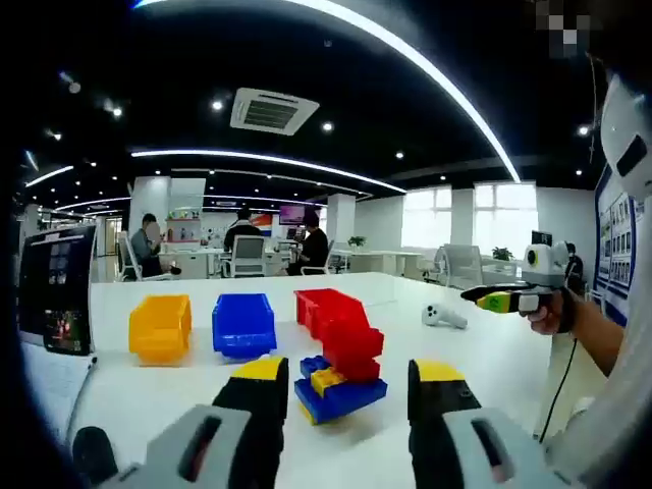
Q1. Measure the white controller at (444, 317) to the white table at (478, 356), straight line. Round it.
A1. ~0.2 metres

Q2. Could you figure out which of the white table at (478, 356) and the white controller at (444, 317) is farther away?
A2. the white controller

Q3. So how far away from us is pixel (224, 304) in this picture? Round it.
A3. ~0.4 metres

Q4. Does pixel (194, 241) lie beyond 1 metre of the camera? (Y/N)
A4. Y

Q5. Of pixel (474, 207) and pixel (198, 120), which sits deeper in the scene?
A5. pixel (474, 207)

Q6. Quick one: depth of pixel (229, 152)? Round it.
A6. ~3.0 metres

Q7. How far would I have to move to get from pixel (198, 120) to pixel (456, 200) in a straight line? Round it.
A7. ~5.4 metres

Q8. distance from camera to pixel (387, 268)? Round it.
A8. ~4.4 metres

